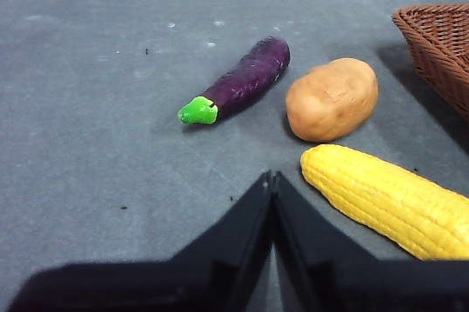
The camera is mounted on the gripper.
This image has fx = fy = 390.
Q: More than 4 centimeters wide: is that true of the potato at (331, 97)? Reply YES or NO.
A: YES.
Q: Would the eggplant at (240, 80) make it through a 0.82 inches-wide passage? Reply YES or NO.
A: NO.
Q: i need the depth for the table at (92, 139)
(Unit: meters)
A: The depth is 0.331 meters.
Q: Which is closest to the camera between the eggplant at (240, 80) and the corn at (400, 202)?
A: Looks like the corn.
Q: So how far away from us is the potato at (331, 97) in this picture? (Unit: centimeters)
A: About 31.1 centimeters.
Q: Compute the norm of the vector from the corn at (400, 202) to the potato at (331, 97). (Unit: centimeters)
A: Somewhere around 10.3 centimeters.
